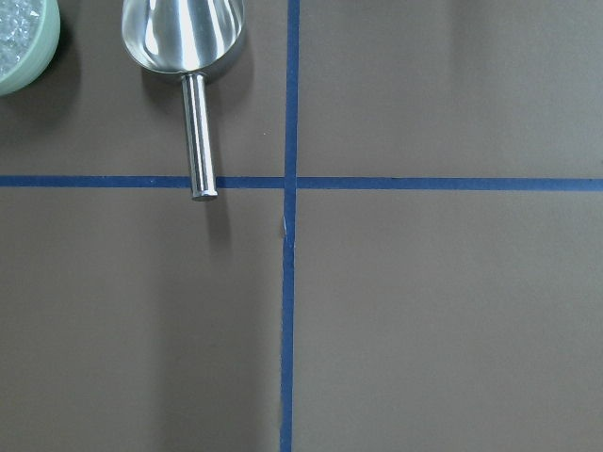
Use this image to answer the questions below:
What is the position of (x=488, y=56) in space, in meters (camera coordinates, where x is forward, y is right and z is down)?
(0.363, 0.155, -0.140)

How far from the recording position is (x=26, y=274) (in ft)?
1.234

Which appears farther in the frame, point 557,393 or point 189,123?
point 557,393

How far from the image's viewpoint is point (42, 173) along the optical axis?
37.8 cm

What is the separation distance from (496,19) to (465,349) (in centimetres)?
27.7

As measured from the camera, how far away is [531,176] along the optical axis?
14.18 inches

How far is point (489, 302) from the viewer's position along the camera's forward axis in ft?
1.177

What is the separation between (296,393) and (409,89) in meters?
0.271

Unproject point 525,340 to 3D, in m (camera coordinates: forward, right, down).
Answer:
(0.357, 0.182, 0.095)

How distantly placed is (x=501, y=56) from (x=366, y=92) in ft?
0.380

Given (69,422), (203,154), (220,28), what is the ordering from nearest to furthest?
1. (203,154)
2. (220,28)
3. (69,422)

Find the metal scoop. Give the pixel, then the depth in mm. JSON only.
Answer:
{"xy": [184, 39], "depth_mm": 347}

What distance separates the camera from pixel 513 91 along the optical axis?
0.362 metres

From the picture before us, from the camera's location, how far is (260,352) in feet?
1.199

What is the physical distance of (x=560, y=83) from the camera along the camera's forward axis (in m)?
0.361

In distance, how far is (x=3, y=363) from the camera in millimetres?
375

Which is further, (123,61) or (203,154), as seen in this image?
(123,61)

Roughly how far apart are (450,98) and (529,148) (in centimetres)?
7.7
